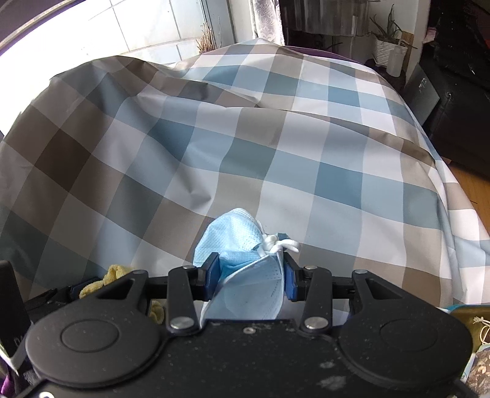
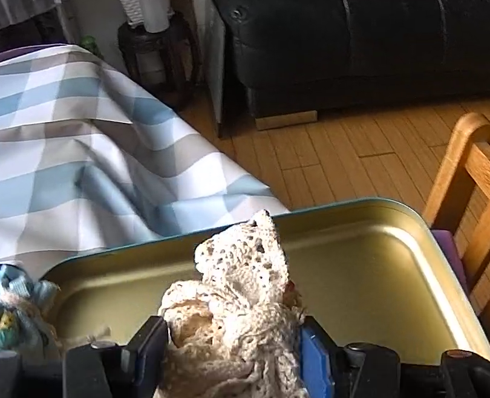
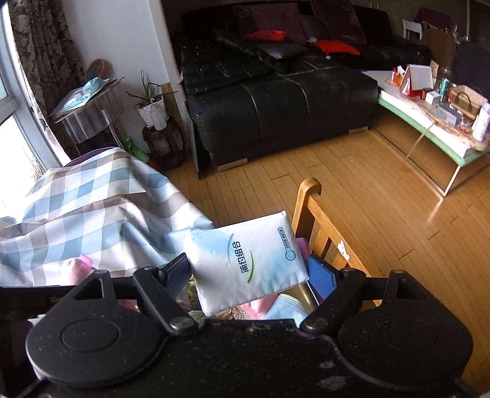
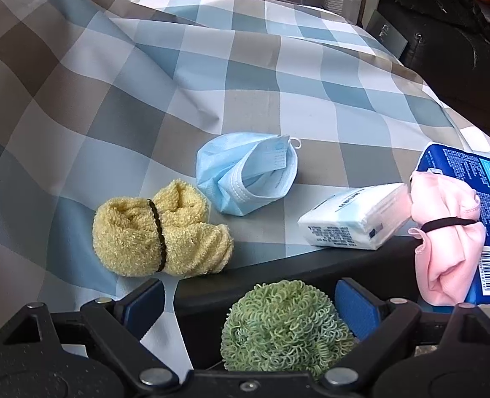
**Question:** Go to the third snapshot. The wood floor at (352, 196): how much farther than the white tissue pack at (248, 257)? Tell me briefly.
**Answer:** About 30.9 inches.

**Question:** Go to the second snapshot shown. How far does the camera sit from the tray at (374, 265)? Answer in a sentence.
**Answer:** That's 13.1 inches.

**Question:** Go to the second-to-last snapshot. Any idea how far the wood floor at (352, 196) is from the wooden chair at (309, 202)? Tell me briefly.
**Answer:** Around 26.7 inches.

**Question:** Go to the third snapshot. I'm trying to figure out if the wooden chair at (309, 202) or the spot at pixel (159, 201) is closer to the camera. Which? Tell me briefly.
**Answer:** The wooden chair at (309, 202), I think.

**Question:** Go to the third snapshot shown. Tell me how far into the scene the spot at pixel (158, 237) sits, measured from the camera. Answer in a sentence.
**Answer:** It's roughly 17.9 inches from the lens.

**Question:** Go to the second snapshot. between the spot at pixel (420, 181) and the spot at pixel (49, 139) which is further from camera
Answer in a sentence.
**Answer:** The spot at pixel (420, 181) lies farther out.

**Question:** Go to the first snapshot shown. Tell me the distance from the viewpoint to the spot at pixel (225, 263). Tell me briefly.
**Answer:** Somewhere near 5.1 inches.

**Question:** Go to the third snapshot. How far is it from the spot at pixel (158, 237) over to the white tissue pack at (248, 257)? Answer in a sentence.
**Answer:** I'd say 15.3 inches.

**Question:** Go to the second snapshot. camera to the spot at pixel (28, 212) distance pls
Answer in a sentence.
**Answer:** That's 16.6 inches.

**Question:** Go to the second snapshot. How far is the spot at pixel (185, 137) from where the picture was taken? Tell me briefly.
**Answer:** Roughly 23.0 inches from the viewpoint.

